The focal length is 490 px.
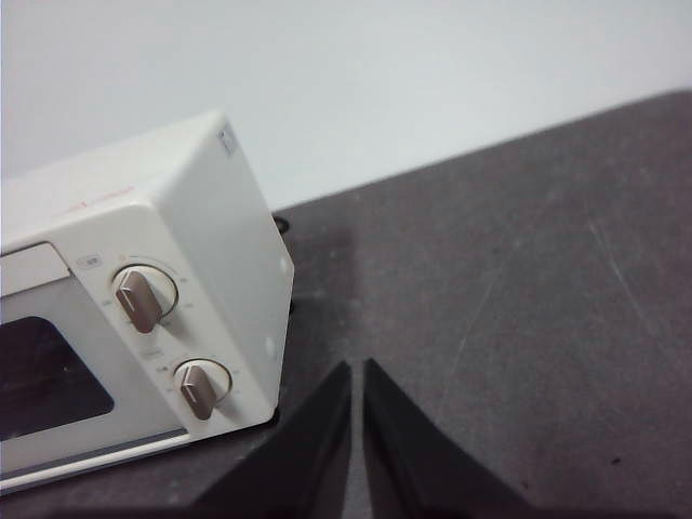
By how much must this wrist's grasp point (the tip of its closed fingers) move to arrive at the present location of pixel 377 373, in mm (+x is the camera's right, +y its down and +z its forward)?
(4, -4, -14)

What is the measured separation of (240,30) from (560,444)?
0.594 metres

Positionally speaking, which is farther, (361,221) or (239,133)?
(239,133)

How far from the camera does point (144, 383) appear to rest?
0.322 metres

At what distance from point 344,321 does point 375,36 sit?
1.302 feet

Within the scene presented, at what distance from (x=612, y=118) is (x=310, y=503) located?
2.453 ft

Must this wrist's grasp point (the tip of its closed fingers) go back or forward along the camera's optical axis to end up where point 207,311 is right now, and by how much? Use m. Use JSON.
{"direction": "forward", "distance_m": 0.170}

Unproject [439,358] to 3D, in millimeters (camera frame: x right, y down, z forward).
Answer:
(67, 80, 386)

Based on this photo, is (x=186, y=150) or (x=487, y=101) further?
(x=487, y=101)

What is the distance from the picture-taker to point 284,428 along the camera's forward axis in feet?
0.282

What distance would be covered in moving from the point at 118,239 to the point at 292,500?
0.236 m

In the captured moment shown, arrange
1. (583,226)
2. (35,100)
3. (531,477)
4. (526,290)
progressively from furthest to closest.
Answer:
(35,100) > (583,226) > (526,290) > (531,477)

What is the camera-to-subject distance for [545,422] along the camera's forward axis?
0.312m

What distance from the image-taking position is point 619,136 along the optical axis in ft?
2.045

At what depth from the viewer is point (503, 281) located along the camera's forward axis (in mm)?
444

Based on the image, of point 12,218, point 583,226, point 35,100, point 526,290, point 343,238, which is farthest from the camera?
point 35,100

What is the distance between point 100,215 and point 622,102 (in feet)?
2.332

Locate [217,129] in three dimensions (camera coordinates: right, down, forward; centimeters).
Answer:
(-10.8, -10.2, 38.7)

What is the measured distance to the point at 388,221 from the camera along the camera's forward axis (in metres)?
0.612

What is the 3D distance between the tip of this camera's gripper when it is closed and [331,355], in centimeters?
31.0

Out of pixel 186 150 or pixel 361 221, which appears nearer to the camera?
pixel 186 150

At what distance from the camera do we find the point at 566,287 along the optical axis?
0.414 meters

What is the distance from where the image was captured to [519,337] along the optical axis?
0.379m

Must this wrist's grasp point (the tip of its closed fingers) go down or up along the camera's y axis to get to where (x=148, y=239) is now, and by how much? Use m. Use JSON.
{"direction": "up", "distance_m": 0.040}

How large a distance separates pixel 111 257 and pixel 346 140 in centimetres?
48.9

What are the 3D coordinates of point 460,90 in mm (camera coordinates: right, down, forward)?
(147, -235, 683)

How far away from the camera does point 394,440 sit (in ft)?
0.265
